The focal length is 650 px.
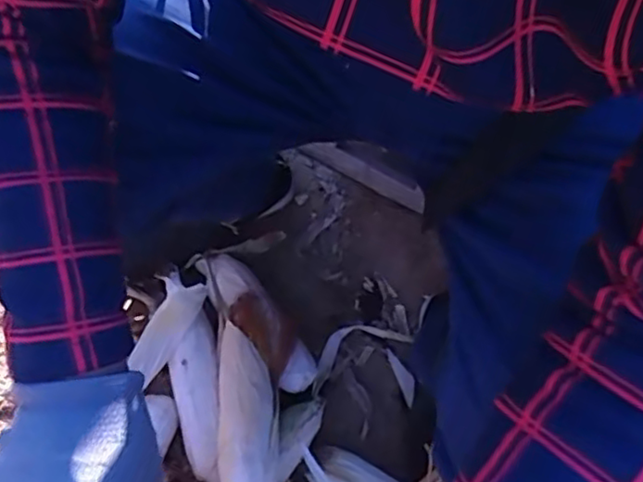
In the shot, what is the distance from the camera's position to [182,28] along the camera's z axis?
43.3cm

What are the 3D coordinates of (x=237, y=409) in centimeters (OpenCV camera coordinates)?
(-8.2, 16.5, 63.2)

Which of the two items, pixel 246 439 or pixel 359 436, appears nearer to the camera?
pixel 246 439

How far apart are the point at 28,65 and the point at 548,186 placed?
303mm

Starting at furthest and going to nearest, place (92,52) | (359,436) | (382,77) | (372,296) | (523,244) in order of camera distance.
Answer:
(372,296) → (359,436) → (382,77) → (523,244) → (92,52)

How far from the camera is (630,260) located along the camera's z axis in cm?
25.2

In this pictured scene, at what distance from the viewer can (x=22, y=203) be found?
336mm

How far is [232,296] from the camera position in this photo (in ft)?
2.328

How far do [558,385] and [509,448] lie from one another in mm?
34

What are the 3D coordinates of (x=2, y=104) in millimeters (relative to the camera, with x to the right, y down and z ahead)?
(-163, -70, 330)

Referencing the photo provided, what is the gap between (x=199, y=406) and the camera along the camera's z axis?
2.150 feet

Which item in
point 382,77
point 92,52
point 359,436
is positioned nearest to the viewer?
point 92,52

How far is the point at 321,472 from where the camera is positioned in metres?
0.668

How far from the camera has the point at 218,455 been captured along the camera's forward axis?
0.638m

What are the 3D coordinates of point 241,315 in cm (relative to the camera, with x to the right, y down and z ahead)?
(-8.5, 7.9, 68.8)

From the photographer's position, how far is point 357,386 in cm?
73.7

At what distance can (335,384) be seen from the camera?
737 mm

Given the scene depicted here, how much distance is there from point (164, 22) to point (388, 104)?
16.2cm

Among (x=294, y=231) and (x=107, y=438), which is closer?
(x=107, y=438)

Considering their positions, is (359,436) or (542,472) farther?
(359,436)

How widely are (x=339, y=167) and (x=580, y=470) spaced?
1.955 ft

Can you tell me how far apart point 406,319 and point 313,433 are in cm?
17.6

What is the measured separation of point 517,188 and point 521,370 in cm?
13.8
